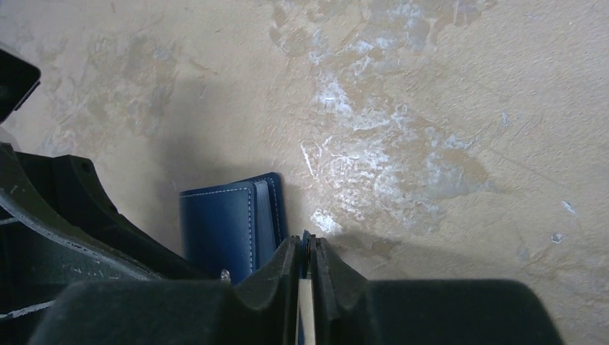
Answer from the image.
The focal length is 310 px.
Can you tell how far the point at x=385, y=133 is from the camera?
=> 163 millimeters
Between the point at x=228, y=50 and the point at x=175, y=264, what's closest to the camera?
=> the point at x=175, y=264
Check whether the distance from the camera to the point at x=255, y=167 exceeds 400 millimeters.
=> no
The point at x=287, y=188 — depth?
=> 188 millimeters
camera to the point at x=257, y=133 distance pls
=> 202 millimeters
